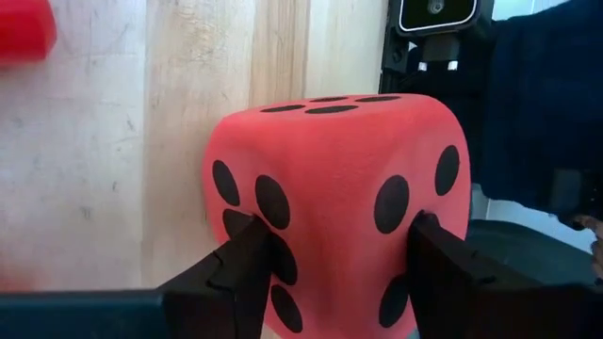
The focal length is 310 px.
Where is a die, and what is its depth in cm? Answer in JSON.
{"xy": [334, 166], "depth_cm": 6.9}
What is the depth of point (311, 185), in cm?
7.1
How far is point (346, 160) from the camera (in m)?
0.069
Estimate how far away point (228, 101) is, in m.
0.122
